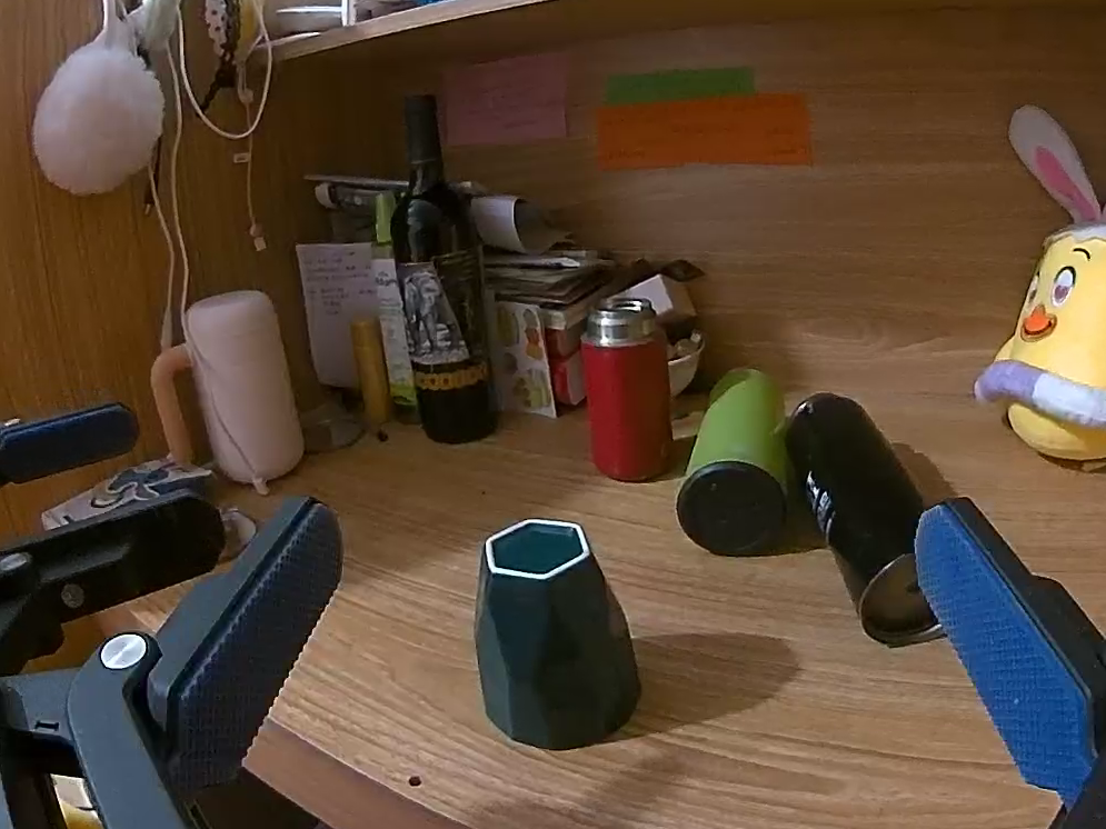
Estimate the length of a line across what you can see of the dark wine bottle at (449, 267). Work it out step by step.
Actual size ≈ 7.1 cm
Edges: (398, 275), (482, 263)
Size in the image = sqrt((482 - 398)^2 + (275 - 263)^2) = 85 px
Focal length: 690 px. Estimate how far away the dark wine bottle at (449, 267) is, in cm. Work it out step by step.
Distance = focal length * actual size / size in the image = 690 * 7.1 / 85 = 57.6 cm
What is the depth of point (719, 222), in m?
0.639
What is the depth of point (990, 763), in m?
0.214
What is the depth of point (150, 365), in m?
0.484
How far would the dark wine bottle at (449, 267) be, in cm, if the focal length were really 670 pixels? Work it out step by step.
Distance = focal length * actual size / size in the image = 670 * 7.1 / 85 = 56.0 cm
